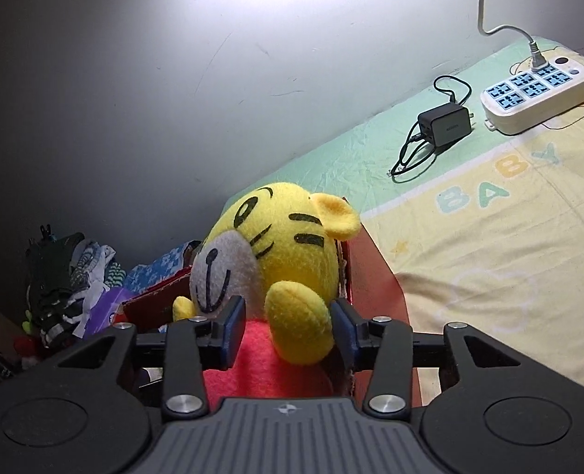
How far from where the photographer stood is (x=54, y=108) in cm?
63.8

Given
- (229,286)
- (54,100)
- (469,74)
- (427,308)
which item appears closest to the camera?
(229,286)

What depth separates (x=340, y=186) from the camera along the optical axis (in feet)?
1.71

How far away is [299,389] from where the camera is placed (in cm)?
14.1

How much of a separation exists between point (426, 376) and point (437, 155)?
0.30 meters

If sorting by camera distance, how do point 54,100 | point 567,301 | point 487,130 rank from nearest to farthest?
point 567,301 → point 487,130 → point 54,100

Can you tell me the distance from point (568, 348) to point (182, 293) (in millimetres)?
346

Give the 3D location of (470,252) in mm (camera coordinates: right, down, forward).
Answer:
(170, 17, 299)

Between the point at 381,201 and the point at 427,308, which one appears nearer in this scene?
the point at 427,308

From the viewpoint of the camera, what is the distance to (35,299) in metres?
0.67

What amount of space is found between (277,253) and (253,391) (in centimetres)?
6.5

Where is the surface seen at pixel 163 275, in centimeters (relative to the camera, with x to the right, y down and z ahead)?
(-28.0, 8.6, 72.0)

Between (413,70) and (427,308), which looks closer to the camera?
(427,308)

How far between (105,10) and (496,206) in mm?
736

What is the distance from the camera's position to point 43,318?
2.216ft

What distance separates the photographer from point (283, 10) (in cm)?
50.6

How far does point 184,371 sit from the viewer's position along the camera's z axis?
6.9 centimetres

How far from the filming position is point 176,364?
0.07 meters

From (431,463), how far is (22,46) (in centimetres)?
94.3

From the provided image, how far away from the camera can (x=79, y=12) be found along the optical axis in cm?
49.4

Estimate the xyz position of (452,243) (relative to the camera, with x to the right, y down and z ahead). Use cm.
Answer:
(16.0, 0.8, 32.0)

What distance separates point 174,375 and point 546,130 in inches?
17.66

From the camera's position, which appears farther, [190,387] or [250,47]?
[250,47]
